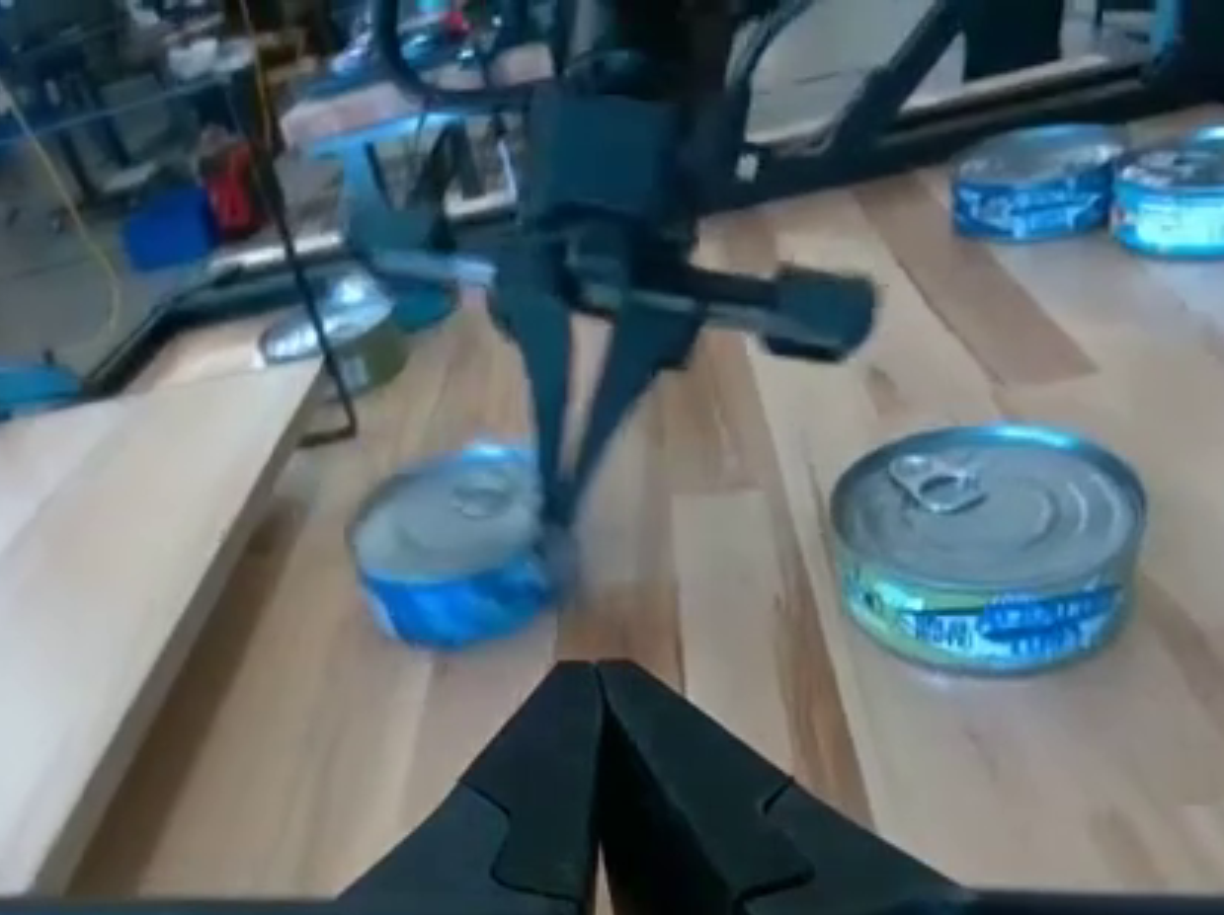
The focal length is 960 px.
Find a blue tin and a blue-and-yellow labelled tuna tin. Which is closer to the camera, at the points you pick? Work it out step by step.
Blue tin: at (454, 561), depth ≈ 33.6 cm
Blue-and-yellow labelled tuna tin: at (988, 513), depth ≈ 28.4 cm
Depths: 28.4 < 33.6
Closer to the camera: blue-and-yellow labelled tuna tin
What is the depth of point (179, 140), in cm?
439.0
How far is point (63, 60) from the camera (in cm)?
412.6
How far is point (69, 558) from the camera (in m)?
0.377
